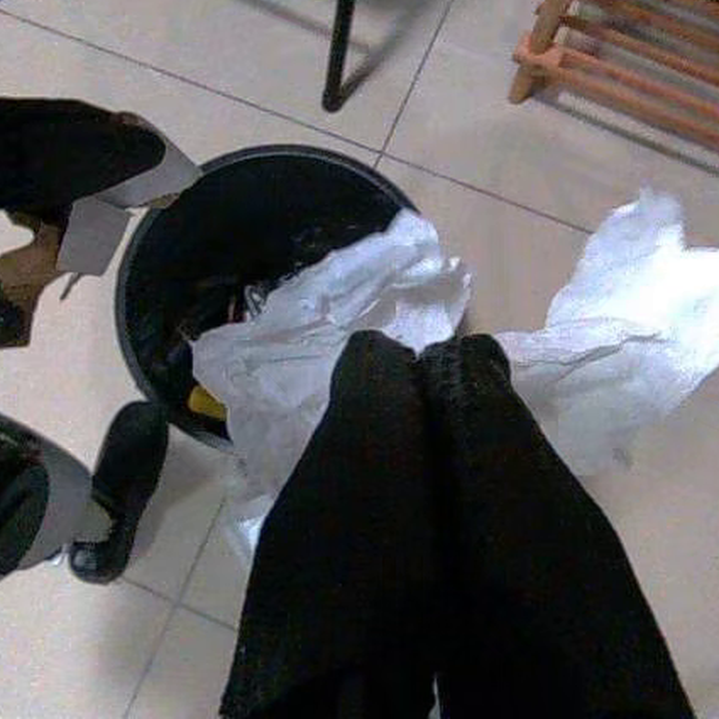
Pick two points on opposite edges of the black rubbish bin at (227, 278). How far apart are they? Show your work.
Real size ≈ 22.7 cm
Edge pixels: (141, 390), (326, 151)
Apparent size = √((326 − 141)² + (390 − 151)²) = 302 px
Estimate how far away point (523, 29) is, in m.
0.852
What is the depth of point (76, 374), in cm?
73.3
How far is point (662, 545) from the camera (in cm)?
69.6
